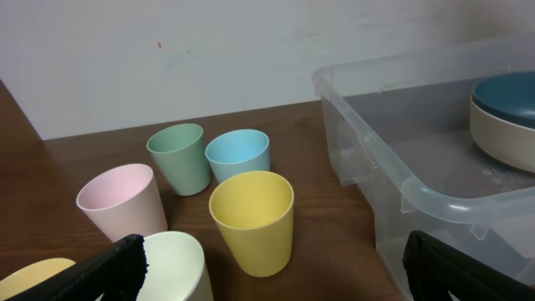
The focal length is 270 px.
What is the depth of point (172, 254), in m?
0.224
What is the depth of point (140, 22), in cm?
50.4
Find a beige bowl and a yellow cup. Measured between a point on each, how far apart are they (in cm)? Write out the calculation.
Beige bowl: at (504, 138), depth: about 30.9 cm
Yellow cup: at (252, 200), depth: about 28.5 cm
Offset across the image: about 29.6 cm
Depth offset = 30.9 - 28.5 = 2.4 cm
Straight-line distance = sqrt(offset across the image^2 + depth offset^2) = sqrt(29.6^2 + 2.4^2) = 29.7 cm
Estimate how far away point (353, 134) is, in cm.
23.4
